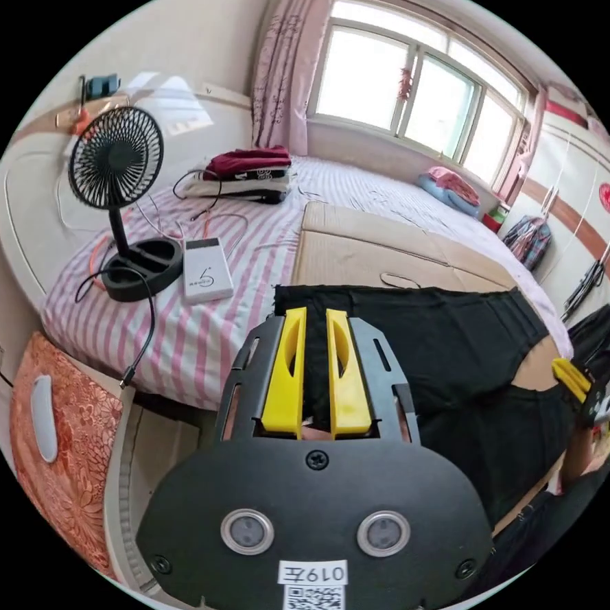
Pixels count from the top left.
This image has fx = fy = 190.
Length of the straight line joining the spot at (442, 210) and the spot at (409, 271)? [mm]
1591 millimeters

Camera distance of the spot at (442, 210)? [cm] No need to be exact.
148 centimeters

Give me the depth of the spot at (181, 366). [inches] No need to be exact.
11 inches

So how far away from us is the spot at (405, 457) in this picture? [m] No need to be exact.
0.04 meters

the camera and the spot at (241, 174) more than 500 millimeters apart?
Yep

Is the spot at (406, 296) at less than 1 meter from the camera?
Yep

